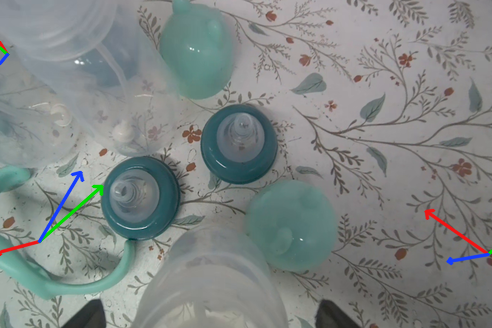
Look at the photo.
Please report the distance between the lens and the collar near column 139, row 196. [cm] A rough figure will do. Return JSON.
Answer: {"estimate_cm": 19}
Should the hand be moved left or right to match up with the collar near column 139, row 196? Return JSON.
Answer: {"estimate": "left"}
